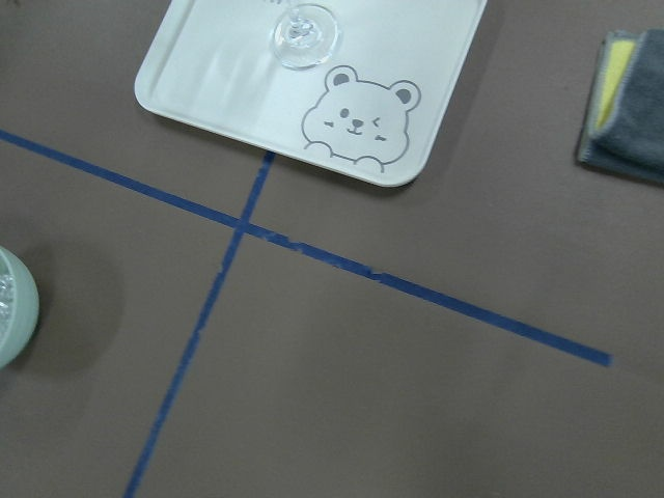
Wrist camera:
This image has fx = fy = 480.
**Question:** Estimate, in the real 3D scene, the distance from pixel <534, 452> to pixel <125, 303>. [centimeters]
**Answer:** Best guess: 37.5cm.

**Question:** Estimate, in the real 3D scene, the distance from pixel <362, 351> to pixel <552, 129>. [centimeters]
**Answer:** Best guess: 24.6cm.

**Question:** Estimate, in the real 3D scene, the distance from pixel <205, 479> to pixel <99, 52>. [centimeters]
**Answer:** Best guess: 45.2cm.

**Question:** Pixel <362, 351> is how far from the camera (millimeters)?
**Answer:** I'd say 400mm.

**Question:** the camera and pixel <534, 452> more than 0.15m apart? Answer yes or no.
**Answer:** Yes.

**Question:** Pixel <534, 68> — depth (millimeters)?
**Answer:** The camera is 419mm from pixel <534, 68>.

